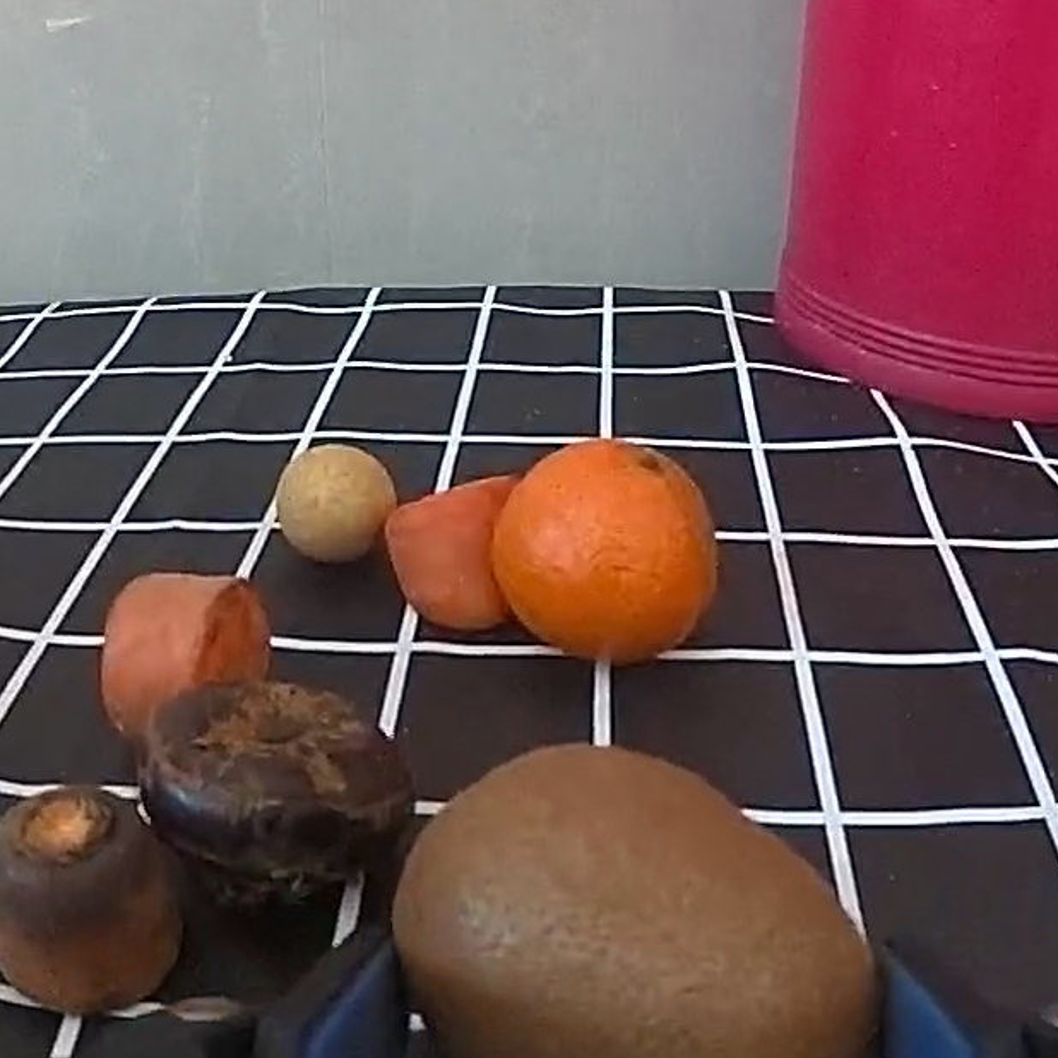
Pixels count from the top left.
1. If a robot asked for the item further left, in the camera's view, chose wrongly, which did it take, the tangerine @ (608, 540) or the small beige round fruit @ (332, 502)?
The tangerine.
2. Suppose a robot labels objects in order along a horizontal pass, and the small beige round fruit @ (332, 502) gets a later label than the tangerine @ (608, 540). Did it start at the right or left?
Right.
